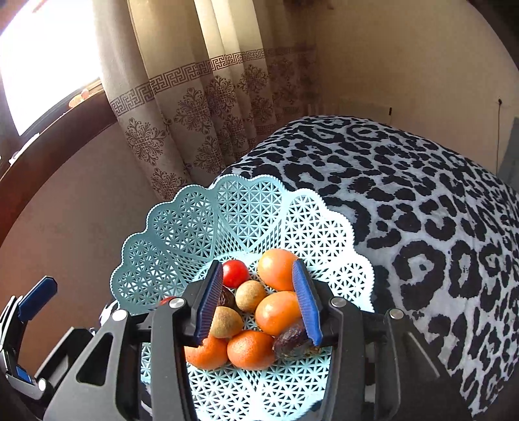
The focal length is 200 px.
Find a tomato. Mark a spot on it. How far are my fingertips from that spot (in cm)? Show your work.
Where the fingertips would meet: pixel (259, 268), depth ~ 12.9 cm
Tomato: pixel (235, 273), depth ~ 16.4 cm
Ahead = object depth - fingertip depth = 16.4 - 12.9 = 3.5 cm
Right of the fingertips ~ -2.0 cm
Down from the fingertips ~ 1.5 cm
Total distance = sqrt(ahead**2 + right**2 + down**2) = sqrt(3.5**2 + (-2.0)**2 + 1.5**2) = 4.3 cm
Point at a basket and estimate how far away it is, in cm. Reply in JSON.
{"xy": [194, 233], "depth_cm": 20.2}
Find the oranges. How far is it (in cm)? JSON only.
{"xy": [279, 312], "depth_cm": 13.0}
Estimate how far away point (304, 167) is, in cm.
26.6
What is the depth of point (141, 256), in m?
0.168
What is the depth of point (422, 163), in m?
0.239
